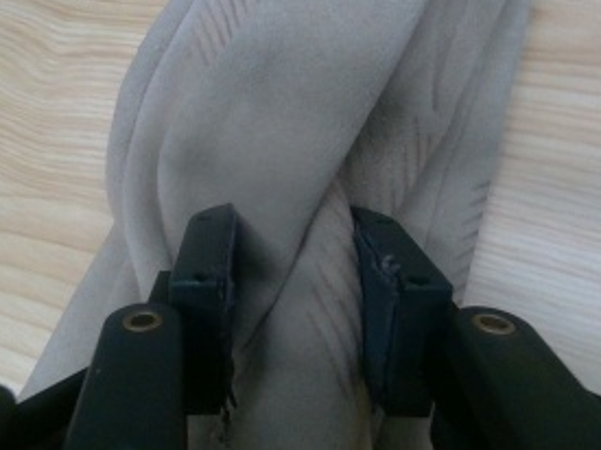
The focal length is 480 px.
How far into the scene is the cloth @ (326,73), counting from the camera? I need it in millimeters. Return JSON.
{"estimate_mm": 99}
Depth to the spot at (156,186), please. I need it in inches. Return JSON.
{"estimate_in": 4.0}
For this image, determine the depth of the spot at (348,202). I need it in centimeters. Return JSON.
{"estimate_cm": 10.2}
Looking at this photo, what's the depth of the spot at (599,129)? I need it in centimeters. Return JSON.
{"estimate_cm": 13.1}
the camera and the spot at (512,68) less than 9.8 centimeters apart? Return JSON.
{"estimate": false}
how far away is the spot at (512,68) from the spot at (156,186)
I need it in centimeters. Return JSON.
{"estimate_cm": 9.2}
